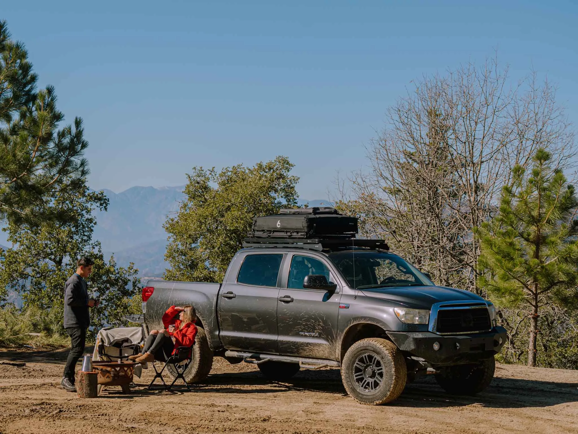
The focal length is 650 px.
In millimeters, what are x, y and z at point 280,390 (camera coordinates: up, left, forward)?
(-2507, 120, 9375)

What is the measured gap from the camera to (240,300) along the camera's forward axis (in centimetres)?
938

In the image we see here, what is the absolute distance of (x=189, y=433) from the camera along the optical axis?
6.56 m

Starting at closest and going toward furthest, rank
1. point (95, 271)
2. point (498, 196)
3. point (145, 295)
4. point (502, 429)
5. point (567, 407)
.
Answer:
point (502, 429), point (567, 407), point (145, 295), point (498, 196), point (95, 271)

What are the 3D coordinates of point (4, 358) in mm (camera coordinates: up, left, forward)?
(-2801, 5621, 12828)

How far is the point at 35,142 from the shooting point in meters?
15.7

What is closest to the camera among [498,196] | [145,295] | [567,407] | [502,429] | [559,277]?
[502,429]

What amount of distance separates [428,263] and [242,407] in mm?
13995

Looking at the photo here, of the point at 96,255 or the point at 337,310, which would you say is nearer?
the point at 337,310

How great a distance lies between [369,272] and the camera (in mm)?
9031

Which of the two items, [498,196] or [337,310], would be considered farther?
[498,196]

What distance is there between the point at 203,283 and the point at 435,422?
13.9 ft

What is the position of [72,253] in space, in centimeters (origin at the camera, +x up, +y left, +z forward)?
(-187, 1124, 3378)

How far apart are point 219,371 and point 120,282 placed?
82.5 ft

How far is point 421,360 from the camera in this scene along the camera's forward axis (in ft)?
25.9

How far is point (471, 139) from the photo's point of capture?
22.2 meters

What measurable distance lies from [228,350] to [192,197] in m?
30.1

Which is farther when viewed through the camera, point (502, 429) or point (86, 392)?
point (86, 392)

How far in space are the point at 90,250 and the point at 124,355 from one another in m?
26.5

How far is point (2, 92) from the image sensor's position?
16.1 metres

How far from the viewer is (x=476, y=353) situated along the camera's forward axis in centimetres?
811

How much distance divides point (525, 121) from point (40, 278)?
24135 millimetres

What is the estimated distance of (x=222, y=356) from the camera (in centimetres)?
978
